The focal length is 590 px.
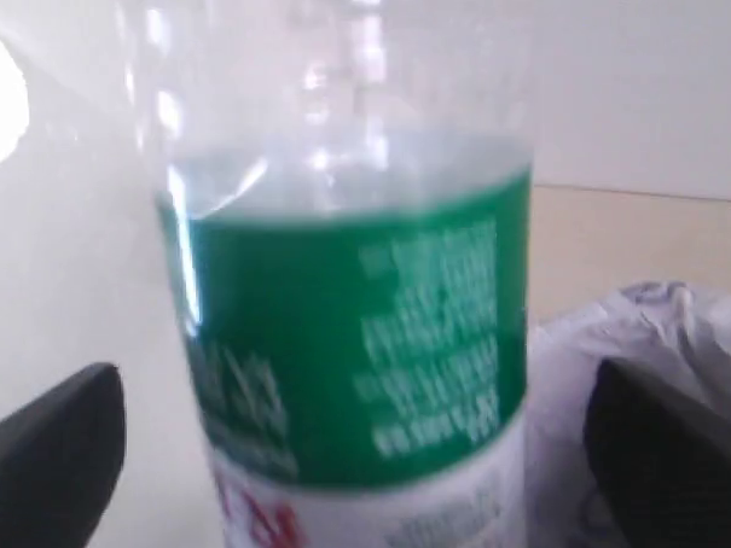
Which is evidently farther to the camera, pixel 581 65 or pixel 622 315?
pixel 581 65

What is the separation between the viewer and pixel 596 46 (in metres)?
0.517

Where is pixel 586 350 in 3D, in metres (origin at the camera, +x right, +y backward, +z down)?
(0.132, -0.364, 0.046)

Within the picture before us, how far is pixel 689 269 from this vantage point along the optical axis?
59.7 cm

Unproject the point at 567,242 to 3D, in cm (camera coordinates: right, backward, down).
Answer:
(24.9, -74.1, -4.0)

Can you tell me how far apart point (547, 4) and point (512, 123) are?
16.9 centimetres

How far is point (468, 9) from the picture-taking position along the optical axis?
0.558m

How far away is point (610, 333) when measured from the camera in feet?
1.135

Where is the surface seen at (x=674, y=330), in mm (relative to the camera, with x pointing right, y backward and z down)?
(159, -314, 29)

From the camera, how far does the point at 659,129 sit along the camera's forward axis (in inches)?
22.36

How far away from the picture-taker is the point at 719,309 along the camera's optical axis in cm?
29.0

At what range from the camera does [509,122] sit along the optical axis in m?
0.656

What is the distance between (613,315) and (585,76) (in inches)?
12.41

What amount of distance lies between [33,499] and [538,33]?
0.572 metres

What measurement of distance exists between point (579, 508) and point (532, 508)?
0.076ft

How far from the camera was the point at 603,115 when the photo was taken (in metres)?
0.597

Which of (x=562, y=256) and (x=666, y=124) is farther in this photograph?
(x=562, y=256)

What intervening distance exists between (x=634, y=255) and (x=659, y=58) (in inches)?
9.26

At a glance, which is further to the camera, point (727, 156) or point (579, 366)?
point (727, 156)

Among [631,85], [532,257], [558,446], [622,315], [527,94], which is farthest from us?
[532,257]

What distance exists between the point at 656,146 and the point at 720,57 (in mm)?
150

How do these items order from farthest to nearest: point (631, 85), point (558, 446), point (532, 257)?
point (532, 257) > point (631, 85) > point (558, 446)

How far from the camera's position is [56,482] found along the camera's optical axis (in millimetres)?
76
